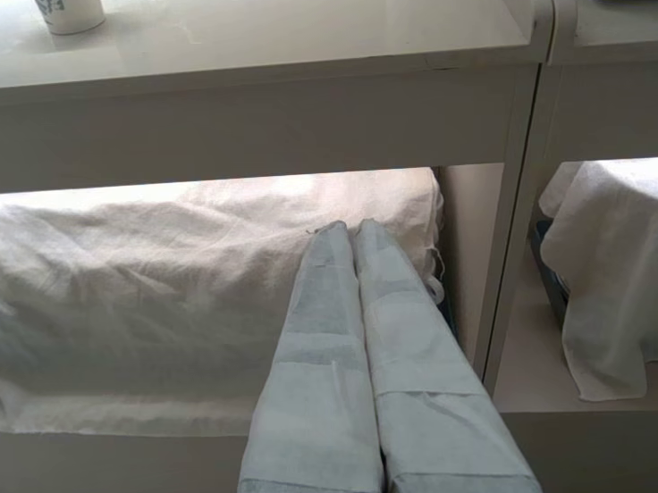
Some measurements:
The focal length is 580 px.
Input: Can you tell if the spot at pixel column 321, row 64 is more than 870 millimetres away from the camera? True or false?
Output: False.
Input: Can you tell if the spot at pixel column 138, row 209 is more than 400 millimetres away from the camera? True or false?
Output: True.
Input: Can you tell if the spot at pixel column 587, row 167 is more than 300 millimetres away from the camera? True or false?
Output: True.
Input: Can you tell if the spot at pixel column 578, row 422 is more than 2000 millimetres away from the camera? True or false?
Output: False.
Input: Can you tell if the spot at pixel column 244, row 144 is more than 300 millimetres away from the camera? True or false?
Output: True.
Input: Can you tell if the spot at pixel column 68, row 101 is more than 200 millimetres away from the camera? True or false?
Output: True.
